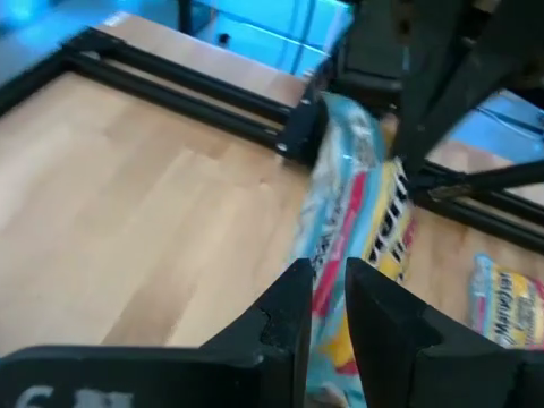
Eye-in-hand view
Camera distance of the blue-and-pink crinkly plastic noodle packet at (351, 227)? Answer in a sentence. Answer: The camera sees the blue-and-pink crinkly plastic noodle packet at (351, 227) at a depth of 5.4 inches.
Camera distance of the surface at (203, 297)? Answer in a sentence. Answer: The camera sees the surface at (203, 297) at a depth of 13.7 inches.
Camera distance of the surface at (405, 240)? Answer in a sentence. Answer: The camera sees the surface at (405, 240) at a depth of 5.7 inches.
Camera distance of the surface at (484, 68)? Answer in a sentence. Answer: The camera sees the surface at (484, 68) at a depth of 5.3 inches.
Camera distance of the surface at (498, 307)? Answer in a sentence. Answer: The camera sees the surface at (498, 307) at a depth of 14.3 inches.
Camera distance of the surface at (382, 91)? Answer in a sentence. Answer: The camera sees the surface at (382, 91) at a depth of 14.8 inches.
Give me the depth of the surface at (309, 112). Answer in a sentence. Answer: The surface at (309, 112) sits 19.4 inches from the camera.
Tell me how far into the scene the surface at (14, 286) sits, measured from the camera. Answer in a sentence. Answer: The surface at (14, 286) is at a depth of 12.8 inches.
